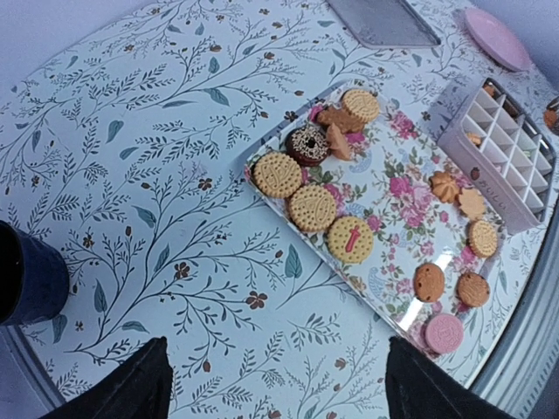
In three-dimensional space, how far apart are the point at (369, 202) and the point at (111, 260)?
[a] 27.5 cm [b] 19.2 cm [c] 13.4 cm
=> a
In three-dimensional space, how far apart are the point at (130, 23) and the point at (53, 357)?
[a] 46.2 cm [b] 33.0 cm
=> a
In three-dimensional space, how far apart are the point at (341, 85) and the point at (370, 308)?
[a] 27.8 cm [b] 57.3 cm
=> a
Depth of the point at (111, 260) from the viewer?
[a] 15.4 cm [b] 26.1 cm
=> b
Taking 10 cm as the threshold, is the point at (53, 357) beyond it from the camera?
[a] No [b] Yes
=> b
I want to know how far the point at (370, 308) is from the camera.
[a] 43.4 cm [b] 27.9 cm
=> b
